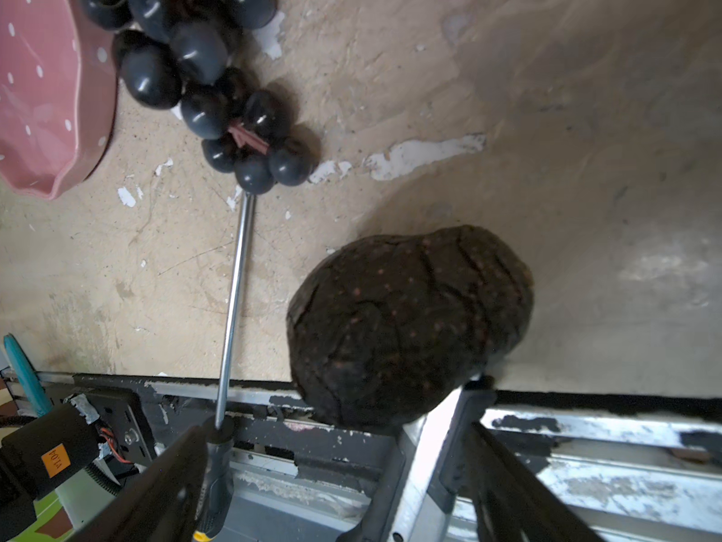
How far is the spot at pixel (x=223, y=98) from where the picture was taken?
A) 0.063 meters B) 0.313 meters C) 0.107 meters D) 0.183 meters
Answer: C
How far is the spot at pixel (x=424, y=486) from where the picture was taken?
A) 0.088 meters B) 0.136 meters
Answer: B
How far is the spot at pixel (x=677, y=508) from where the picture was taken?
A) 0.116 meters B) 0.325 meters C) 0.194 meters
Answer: A
